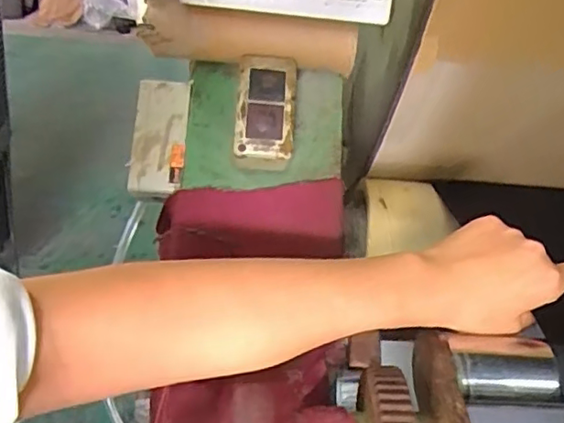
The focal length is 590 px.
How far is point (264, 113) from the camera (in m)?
0.408
